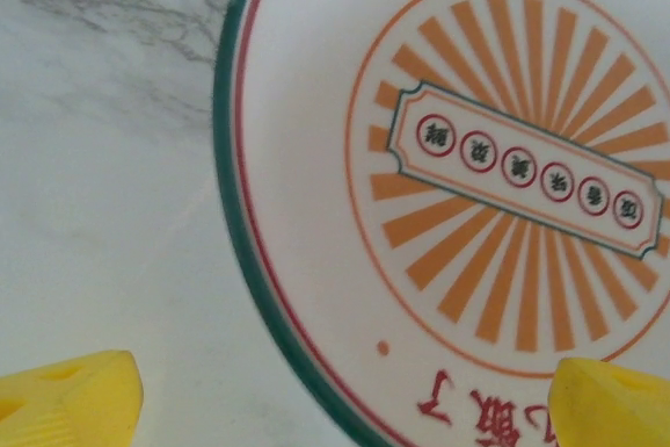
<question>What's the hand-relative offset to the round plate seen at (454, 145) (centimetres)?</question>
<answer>right 3.2 centimeters; up 2.9 centimeters; forward 6.6 centimeters</answer>
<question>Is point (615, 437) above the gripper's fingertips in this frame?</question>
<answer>no</answer>
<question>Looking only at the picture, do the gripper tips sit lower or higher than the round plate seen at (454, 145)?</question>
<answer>lower</answer>
